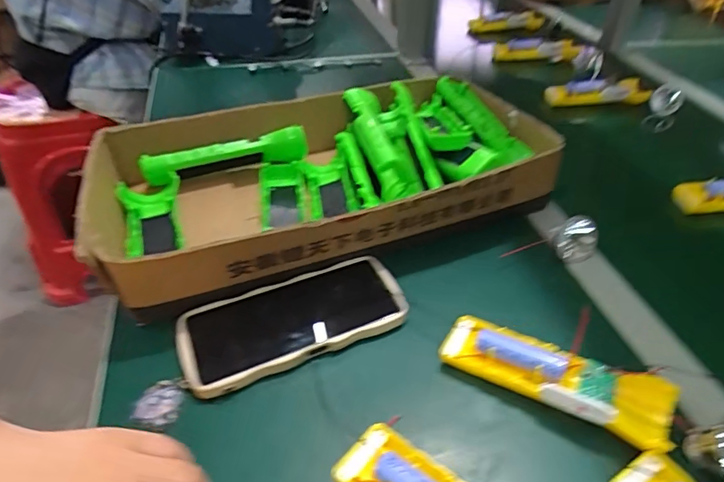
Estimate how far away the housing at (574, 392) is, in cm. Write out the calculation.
Edges: (451, 327), (672, 425)
True span ~ 17.5 cm
Span in pixels = sqrt((672 - 451)**2 + (425 - 327)**2) = 242 px
Focal length ~ 480 px
Depth = focal length * true span / span in pixels = 480 * 17.5 / 242 = 34.7 cm
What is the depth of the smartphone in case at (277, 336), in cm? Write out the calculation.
Edges: (178, 363), (401, 289)
True span ~ 19.3 cm
Span in pixels = sqrt((401 - 178)**2 + (363 - 289)**2) = 235 px
Depth = focal length * true span / span in pixels = 480 * 19.3 / 235 = 39.4 cm
